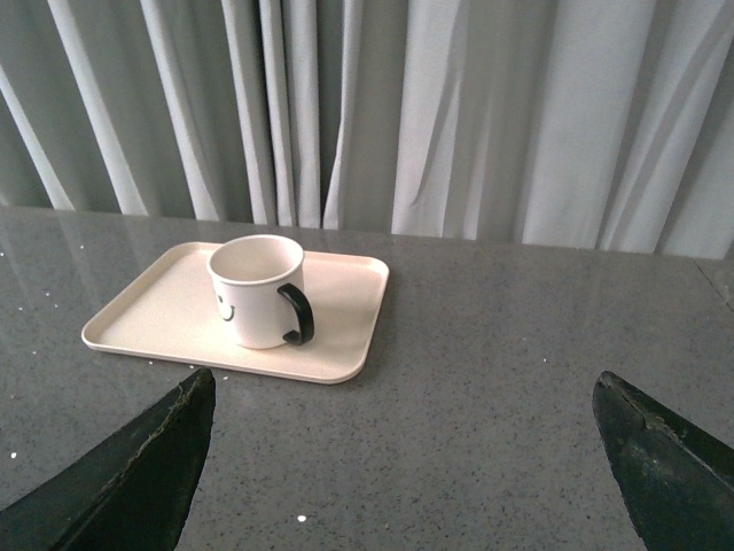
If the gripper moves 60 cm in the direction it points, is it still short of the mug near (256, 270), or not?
nope

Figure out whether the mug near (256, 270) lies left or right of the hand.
left

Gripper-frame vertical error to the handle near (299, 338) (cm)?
down 19.6 cm

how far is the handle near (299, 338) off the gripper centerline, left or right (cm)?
left 7.3 cm

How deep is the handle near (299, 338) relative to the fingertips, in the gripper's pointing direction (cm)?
about 27.4 cm

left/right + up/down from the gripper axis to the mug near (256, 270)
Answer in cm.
left 12.9 cm, then down 16.7 cm

